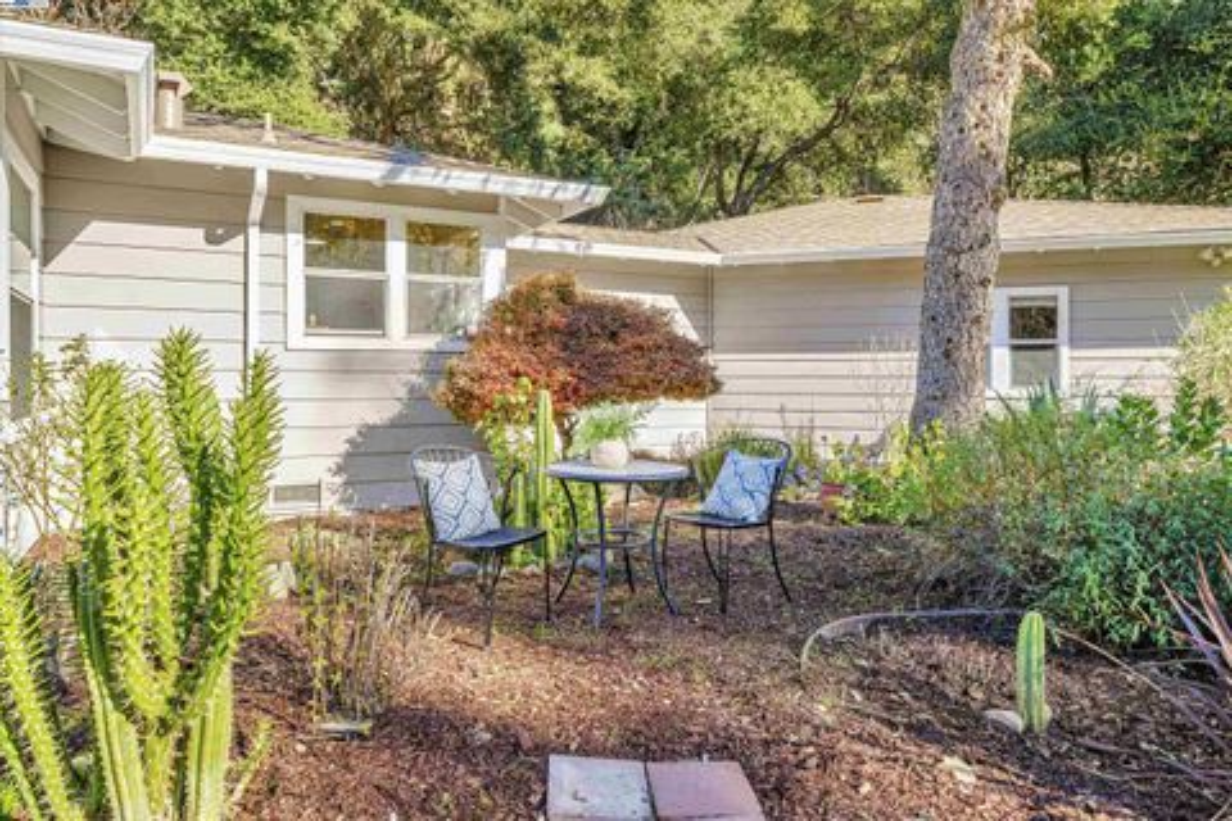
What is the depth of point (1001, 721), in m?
3.289
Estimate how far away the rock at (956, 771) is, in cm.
289.5
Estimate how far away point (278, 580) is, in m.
4.805
